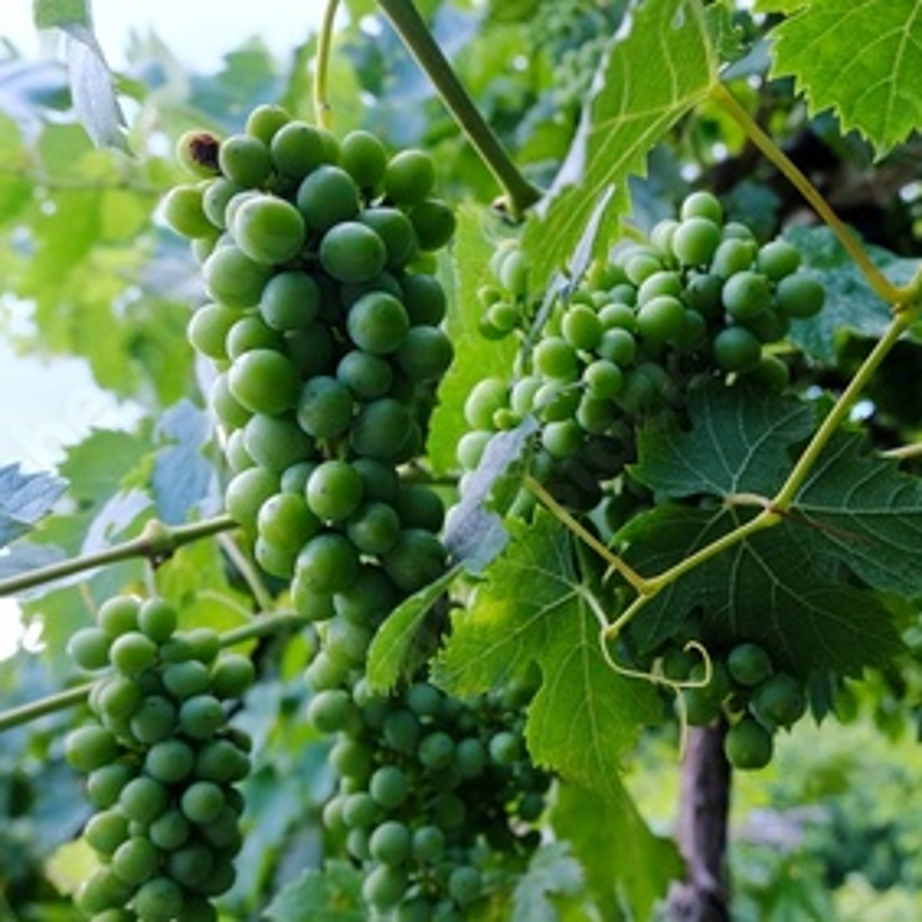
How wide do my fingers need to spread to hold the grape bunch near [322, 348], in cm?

Looks like 7.6 centimetres.

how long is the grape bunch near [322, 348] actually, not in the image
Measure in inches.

It comes to about 6.3 inches.

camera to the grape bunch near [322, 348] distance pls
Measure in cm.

68.2 centimetres, roughly.

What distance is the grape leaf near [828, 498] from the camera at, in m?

Roughly 0.710 metres from the viewpoint.

